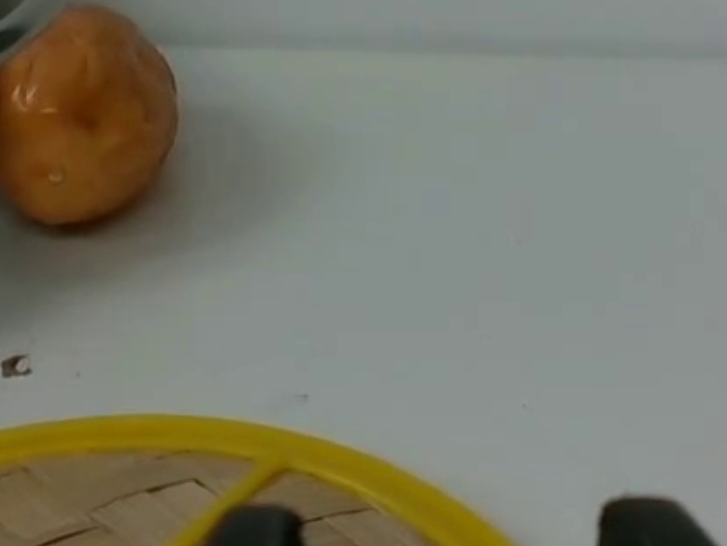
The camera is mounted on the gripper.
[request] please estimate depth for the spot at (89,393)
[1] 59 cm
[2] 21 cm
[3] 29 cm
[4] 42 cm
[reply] 4
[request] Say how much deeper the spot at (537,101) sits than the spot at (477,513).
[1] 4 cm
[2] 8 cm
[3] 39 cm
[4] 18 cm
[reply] 4
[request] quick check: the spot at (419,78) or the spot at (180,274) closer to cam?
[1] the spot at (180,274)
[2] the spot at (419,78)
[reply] 1
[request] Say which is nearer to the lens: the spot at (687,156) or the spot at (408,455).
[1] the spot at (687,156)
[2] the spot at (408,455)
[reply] 2
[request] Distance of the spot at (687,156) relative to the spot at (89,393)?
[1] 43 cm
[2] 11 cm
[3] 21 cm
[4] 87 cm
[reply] 3
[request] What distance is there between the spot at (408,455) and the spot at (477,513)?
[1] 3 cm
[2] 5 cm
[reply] 1
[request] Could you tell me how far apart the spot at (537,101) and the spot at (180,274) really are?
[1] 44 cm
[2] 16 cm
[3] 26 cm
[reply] 2
